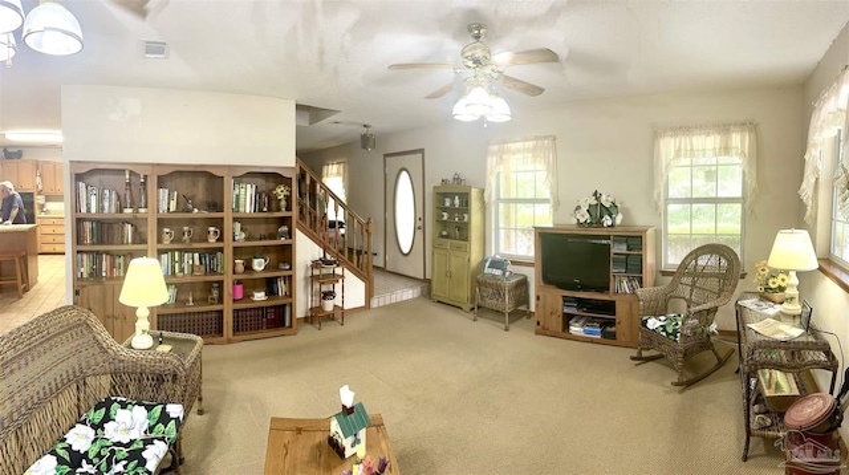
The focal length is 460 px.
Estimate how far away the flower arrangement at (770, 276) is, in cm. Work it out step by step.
Endpoints: (754, 277), (787, 277)
Real span ≈ 24.1 cm
Span in pixels = 787 − 754 = 33 px
Distance = focal length × real span / span in pixels = 460 × 24.1 / 33 = 335.9 cm
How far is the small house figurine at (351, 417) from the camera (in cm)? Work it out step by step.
Endpoints: (354, 392), (339, 456)
Real span ≈ 28.8 cm
Span in pixels = √((354 − 339)² + (456 − 392)²) = 66 px
Distance = focal length × real span / span in pixels = 460 × 28.8 / 66 = 200.7 cm
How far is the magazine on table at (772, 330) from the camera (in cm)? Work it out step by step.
Endpoints: (747, 325), (804, 331)
Real span ≈ 32.7 cm
Span in pixels = √((804 − 747)² + (331 − 325)²) = 57 px
Distance = focal length × real span / span in pixels = 460 × 32.7 / 57 = 263.9 cm
